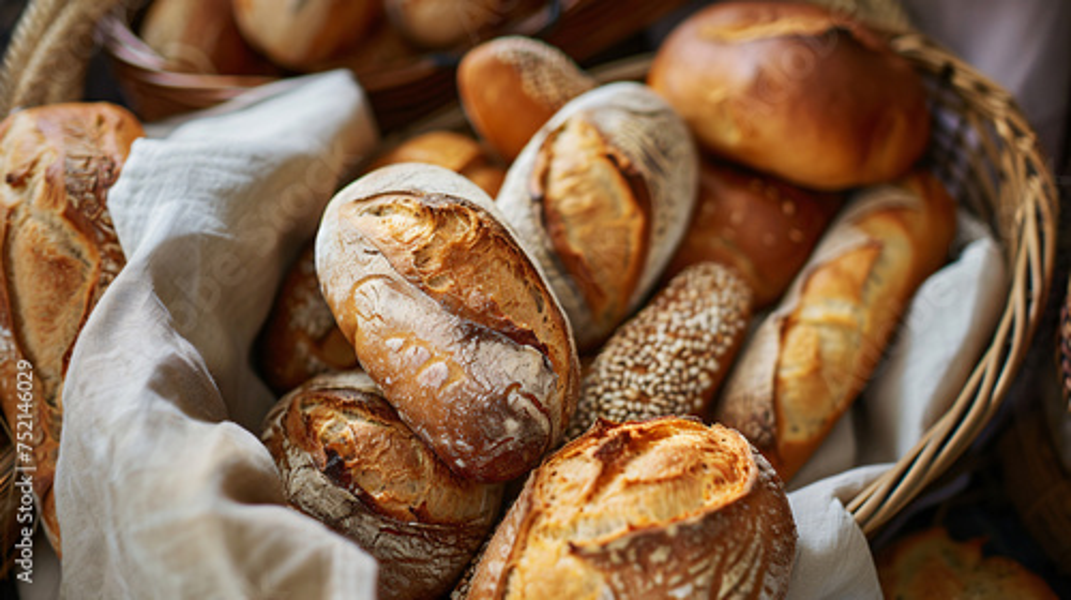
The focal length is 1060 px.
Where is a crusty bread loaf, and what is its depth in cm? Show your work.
Location: (448, 318)
Endpoints: (363, 178), (536, 461)
Size in pixels = √((536 − 363)² + (461 − 178)²) = 332 px
Physical size ≈ 15.5 cm
Distance = focal length × physical size / size in pixels = 1060 × 15.5 / 332 = 49.5 cm
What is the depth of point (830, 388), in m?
0.59
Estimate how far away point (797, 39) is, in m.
0.66
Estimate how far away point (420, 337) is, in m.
0.49
